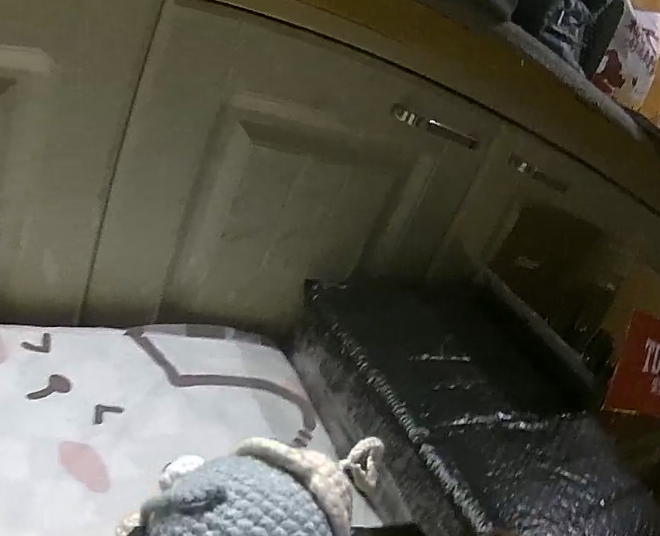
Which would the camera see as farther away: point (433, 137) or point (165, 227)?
Point (433, 137).

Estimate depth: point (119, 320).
51.4 centimeters.

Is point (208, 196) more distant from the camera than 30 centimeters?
Yes.

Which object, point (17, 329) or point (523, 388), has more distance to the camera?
Point (523, 388).

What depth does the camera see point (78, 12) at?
36.8 centimeters.

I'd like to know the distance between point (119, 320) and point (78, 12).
28.1 centimeters.

